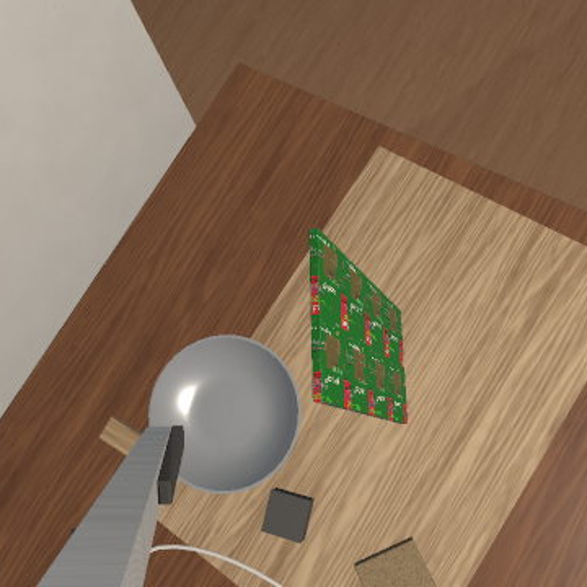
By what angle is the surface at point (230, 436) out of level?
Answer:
0 deg
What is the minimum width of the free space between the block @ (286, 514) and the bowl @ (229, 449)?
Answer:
0.9cm
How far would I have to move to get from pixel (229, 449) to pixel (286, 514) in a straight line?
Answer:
9.5cm
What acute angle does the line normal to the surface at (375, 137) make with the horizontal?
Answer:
90 deg
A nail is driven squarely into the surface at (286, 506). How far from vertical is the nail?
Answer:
0 deg
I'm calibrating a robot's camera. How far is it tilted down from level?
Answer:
73 deg
